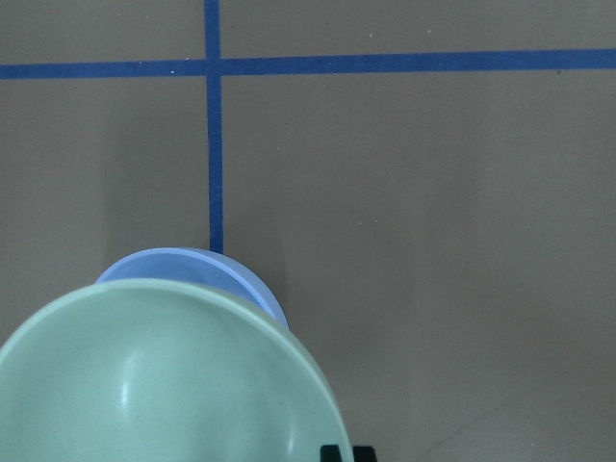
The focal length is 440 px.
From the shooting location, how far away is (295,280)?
291 mm

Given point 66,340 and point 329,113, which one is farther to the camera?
point 329,113

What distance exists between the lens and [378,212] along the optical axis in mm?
271

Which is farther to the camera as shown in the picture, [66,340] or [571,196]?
[571,196]

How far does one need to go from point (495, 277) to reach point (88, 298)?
0.705ft

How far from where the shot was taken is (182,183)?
0.298 meters

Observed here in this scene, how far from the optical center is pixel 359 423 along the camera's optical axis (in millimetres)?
297

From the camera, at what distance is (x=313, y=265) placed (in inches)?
11.28

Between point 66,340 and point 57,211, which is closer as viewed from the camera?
point 66,340

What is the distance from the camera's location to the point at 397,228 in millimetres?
270

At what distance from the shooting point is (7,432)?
0.560ft

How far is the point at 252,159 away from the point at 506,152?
0.151 metres

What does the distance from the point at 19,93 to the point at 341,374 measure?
30.0 cm

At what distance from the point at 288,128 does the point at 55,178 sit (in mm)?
178

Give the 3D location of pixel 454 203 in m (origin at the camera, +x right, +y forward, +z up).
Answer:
(0.086, 0.260, 0.015)

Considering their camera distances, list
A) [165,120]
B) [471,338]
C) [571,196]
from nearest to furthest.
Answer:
[571,196] → [471,338] → [165,120]

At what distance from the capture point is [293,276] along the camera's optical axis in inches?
11.45

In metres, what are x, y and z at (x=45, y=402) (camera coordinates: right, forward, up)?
(-0.106, 0.179, -0.070)

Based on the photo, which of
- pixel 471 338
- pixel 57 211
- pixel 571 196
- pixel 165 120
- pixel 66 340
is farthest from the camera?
pixel 57 211

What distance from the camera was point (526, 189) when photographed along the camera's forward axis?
25.0 cm

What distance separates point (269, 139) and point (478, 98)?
125 mm

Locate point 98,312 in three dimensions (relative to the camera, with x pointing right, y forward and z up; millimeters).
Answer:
(-83, 175, -33)

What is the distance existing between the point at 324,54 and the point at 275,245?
122 millimetres
